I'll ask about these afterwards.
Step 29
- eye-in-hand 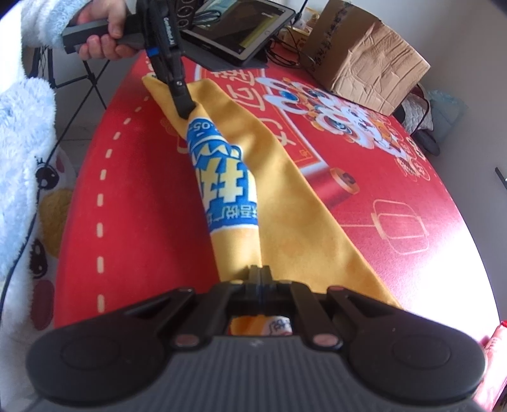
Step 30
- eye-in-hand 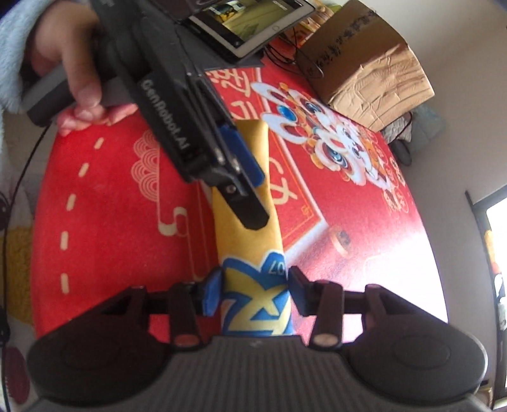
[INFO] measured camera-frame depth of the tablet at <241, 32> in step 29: 16 inches.
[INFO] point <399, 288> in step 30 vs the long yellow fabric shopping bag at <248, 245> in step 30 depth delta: 7 inches.
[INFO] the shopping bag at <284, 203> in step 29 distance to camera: 9 inches.
